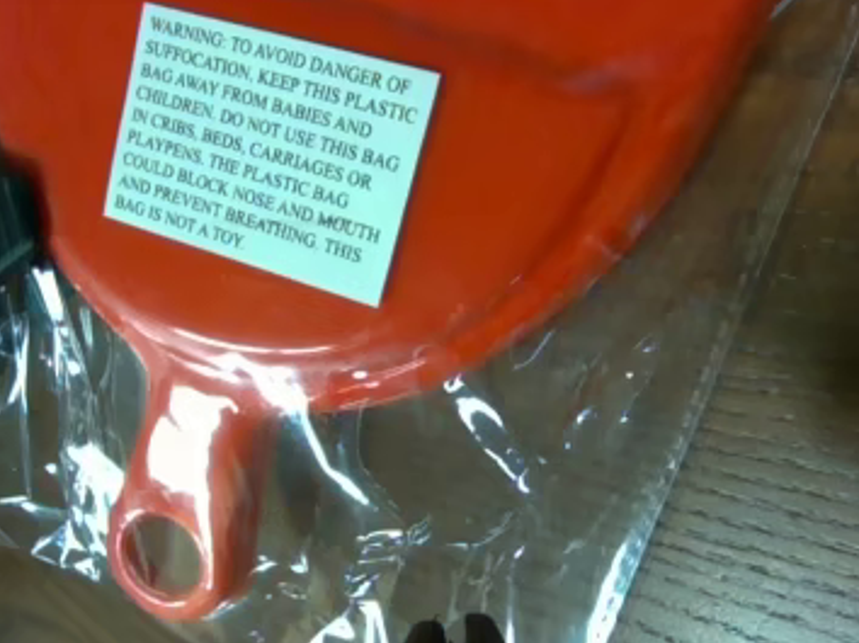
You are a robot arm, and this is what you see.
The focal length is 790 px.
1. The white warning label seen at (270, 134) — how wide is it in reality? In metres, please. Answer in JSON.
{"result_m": 0.038}
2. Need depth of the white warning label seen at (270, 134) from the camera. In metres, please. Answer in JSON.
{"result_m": 0.135}
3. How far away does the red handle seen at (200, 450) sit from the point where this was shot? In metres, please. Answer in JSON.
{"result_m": 0.162}
